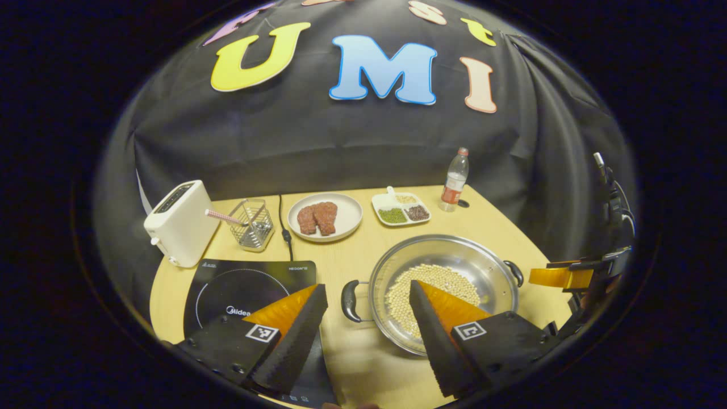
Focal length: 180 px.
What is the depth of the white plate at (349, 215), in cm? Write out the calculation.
Real size ≈ 22.8 cm
Edge pixels: (287, 217), (362, 217)
Size in pixels = 362 - 287 = 75 px
Depth = focal length * real size / size in pixels = 180 * 22.8 / 75 = 54.7 cm
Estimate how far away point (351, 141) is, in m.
0.575
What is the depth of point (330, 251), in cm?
42.9
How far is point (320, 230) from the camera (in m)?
0.482
